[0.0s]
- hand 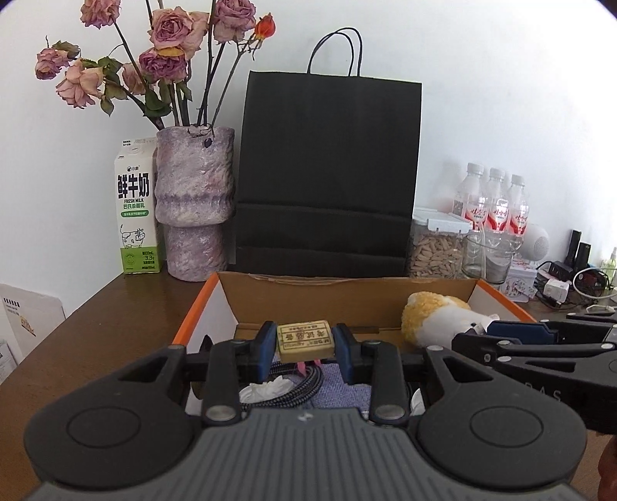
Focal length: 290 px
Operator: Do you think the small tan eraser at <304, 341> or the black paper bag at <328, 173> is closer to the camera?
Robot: The small tan eraser
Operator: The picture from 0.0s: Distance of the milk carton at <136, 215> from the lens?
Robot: ~41.7 centimetres
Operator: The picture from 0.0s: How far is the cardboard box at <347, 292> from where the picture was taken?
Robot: ~31.7 centimetres
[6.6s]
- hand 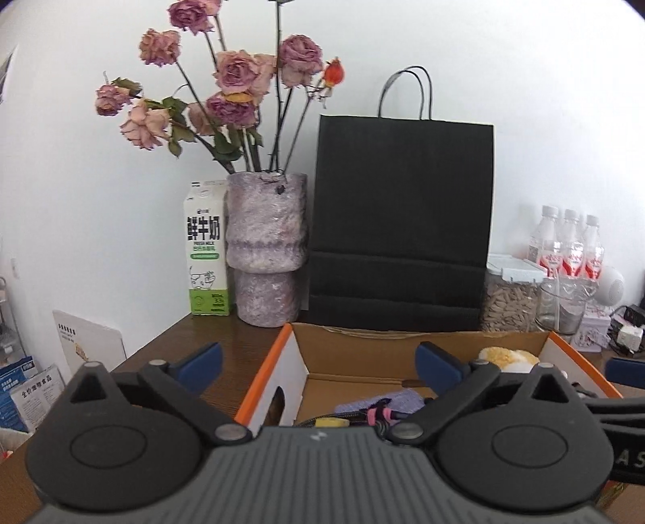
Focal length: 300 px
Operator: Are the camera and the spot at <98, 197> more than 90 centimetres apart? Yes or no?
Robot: No
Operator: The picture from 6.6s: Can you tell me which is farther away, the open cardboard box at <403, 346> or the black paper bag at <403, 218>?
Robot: The black paper bag
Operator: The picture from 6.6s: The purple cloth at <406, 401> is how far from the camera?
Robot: ~28.2 centimetres
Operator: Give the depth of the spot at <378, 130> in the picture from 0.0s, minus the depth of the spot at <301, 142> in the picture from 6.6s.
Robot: -13.2 centimetres
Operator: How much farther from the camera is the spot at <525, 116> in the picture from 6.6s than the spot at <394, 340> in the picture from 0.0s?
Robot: 9.1 centimetres
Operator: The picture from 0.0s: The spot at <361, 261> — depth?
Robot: ~42.3 centimetres
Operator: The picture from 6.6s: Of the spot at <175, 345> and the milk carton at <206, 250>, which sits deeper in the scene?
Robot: The milk carton at <206, 250>
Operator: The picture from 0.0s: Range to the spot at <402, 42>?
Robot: ~40.7 centimetres
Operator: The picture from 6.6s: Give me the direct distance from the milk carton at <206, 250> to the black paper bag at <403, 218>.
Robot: ~31.7 centimetres
